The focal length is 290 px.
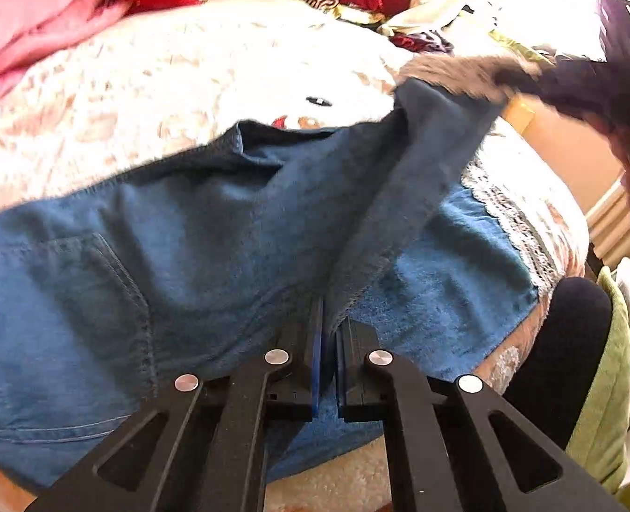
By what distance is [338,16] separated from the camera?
1.21 m

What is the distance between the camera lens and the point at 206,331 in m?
0.12

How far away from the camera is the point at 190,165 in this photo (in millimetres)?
159

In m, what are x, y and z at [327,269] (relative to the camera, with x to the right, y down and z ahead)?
(0.006, 0.006, 0.140)

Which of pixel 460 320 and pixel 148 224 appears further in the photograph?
pixel 460 320

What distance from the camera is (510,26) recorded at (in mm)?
1047

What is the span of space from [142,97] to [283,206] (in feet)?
0.78

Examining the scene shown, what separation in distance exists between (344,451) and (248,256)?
0.356 ft

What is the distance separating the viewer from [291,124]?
250 mm

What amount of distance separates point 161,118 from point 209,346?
0.707 ft

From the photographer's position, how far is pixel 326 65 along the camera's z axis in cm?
37.6

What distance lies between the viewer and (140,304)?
0.12 metres

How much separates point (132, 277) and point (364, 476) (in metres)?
0.16

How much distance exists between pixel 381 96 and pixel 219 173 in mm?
285

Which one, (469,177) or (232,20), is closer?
(469,177)

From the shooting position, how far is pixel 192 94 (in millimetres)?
248

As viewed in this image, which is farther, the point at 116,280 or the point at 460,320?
the point at 460,320

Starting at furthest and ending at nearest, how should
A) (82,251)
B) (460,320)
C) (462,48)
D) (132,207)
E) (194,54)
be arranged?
(462,48) > (194,54) > (460,320) > (132,207) > (82,251)

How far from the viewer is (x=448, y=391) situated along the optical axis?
0.229 feet

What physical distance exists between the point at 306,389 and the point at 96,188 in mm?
176

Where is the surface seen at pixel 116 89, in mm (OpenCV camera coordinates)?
(-231, -183, 230)

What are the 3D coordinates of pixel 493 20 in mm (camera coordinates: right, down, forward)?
(1169, -1518, 1124)

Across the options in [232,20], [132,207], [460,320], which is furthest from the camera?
[232,20]
